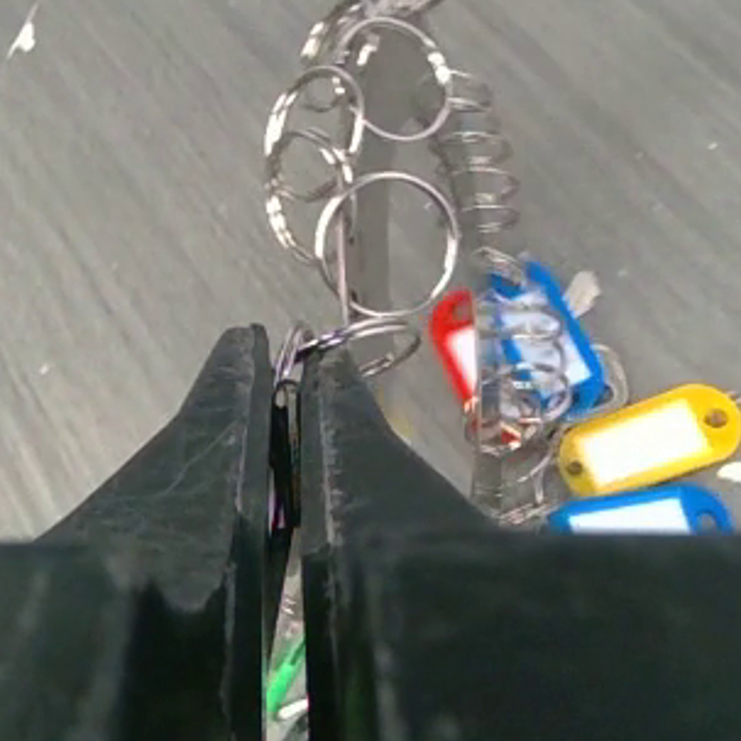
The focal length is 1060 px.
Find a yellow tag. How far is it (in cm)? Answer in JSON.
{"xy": [666, 436], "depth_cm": 27.8}
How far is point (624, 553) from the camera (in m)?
0.035
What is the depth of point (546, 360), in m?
0.287
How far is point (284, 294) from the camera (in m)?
0.324
